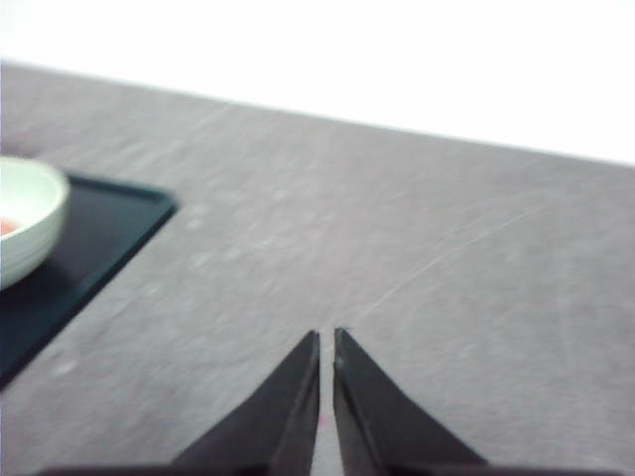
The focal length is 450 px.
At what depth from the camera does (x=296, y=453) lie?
0.079m

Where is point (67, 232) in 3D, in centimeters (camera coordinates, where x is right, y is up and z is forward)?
(-20.8, 0.4, 36.4)

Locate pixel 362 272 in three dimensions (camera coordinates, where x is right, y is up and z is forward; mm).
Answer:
(30, -29, 371)

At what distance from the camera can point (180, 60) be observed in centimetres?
69.5

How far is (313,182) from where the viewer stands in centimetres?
50.1

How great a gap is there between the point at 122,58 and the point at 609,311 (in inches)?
28.85

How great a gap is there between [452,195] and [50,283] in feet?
1.314

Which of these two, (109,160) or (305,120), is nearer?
(109,160)

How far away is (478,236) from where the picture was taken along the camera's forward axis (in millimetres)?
443

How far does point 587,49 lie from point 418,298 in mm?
468

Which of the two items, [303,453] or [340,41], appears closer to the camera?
[303,453]

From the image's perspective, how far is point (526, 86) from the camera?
2.062 ft

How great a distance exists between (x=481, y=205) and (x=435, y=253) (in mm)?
129

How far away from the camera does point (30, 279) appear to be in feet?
1.027

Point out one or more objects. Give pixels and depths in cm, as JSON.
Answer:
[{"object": "bowl", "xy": [25, 212], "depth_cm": 33.4}]

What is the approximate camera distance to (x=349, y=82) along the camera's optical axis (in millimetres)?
667

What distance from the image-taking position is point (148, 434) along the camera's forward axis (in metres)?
0.232

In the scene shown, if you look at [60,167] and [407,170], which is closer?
[60,167]
